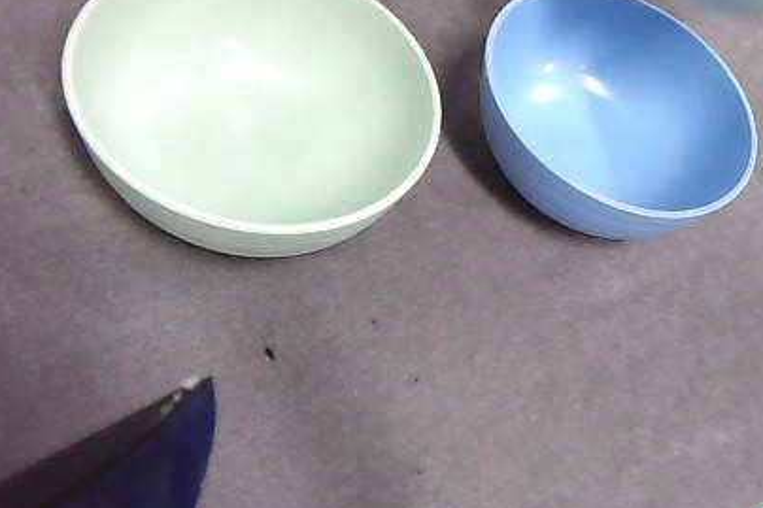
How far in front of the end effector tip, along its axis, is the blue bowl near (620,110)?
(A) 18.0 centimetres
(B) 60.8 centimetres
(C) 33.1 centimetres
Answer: C
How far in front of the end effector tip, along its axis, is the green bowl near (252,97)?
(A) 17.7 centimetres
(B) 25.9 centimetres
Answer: B
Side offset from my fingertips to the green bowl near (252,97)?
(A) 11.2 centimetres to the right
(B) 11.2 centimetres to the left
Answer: B
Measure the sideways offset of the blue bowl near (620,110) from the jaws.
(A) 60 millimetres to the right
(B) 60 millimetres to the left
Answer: A
